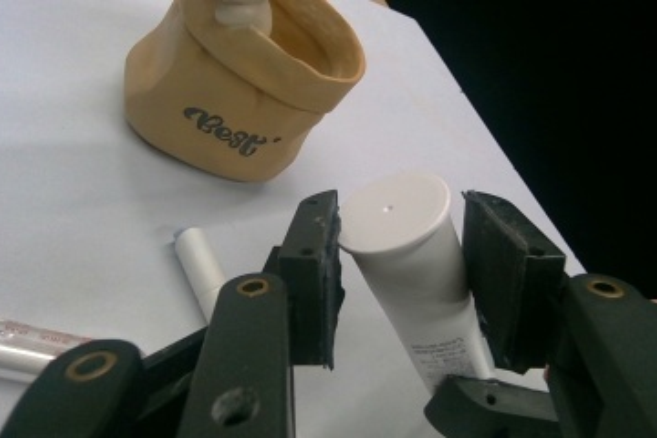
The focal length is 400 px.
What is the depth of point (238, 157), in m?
0.176
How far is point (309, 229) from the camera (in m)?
0.085
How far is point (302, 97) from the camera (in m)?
0.157
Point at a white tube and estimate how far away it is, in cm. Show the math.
Location: (201, 267)
Edge pixels: (189, 278), (217, 265)
Size in the image = √((217 − 189)² + (278 − 265)²) = 31 px
Actual size ≈ 1.1 cm
Depth = focal length × actual size ÷ size in the image = 400 × 1.1 ÷ 31 = 14.2 cm
